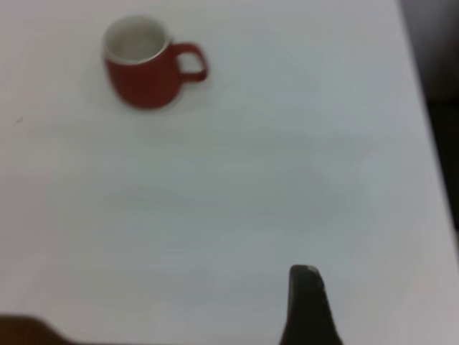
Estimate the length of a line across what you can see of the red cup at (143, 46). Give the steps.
Real size ≈ 11.1 cm
Opposite edges: (125, 18), (175, 96)
Apparent size = sqrt((175 - 125)^2 + (96 - 18)^2) = 93 px
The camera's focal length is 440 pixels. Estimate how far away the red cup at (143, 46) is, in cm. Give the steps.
Distance = focal length * real size / apparent size = 440 * 11.1 / 93 = 52.5 cm
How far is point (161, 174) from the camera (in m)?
0.523
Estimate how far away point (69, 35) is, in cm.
61.9
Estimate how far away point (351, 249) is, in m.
0.480
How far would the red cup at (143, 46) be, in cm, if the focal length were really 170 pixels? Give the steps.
Distance = focal length * real size / apparent size = 170 * 11.1 / 93 = 20.3 cm
